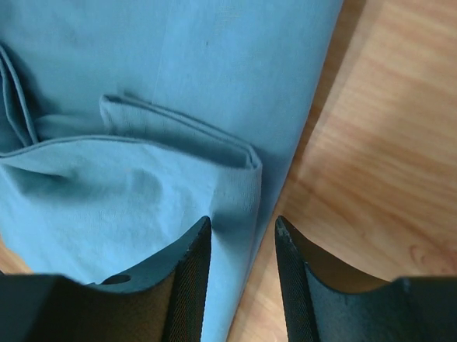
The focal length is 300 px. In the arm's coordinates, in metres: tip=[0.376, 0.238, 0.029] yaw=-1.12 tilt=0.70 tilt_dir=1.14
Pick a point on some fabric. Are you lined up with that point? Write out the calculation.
Fabric: pixel (152, 114)
Spot straight below the gripper: (243, 225)
Offset right in the image: about -0.053 m
Offset up in the image: about 0.052 m
Image right, in the arm's axes = (cos(yaw), sin(yaw)) = (cos(-1.12), sin(-1.12)) = (0.436, -0.900)
Image up, in the arm's axes = (-sin(yaw), cos(yaw)) = (0.900, 0.436)
Move = offset right * image right + offset up * image up = -0.053 * (0.436, -0.900) + 0.052 * (0.900, 0.436) = (0.024, 0.070) m
Goal = tip + move = (0.376, 0.238) + (0.024, 0.070) = (0.400, 0.308) m
Distance to move = sqrt(0.024^2 + 0.070^2) = 0.074 m
Lined up (within 0.02 m)? 0.074 >= 0.02, so no
